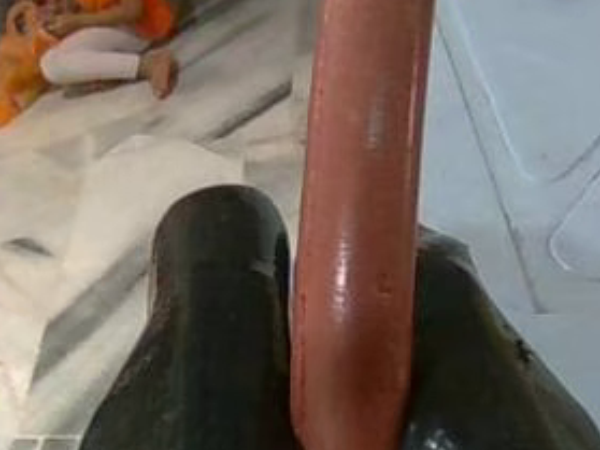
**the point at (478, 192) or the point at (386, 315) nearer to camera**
the point at (386, 315)

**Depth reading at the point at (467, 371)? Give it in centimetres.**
roughly 7 cm

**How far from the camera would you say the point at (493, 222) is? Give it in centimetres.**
roughly 16 cm

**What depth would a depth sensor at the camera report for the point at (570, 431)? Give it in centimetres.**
roughly 6 cm

